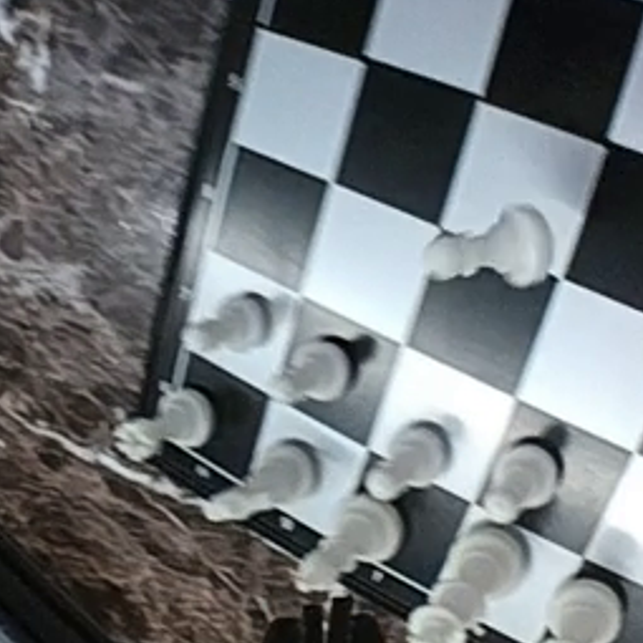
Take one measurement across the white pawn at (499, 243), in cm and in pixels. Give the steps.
Real size ≈ 2.8 cm
Edge pixels: (436, 238), (554, 248)
Size in pixels = √((554 - 436)² + (248 - 238)²) = 118 px
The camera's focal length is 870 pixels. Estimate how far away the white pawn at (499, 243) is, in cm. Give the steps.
Depth = focal length × real size / size in pixels = 870 × 2.8 / 118 = 20.6 cm
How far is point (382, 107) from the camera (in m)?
0.209
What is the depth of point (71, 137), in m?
0.288
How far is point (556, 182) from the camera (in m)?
0.189
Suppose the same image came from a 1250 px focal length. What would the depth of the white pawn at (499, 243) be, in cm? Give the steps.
Depth = focal length × real size / size in pixels = 1250 × 2.8 / 118 = 29.7 cm
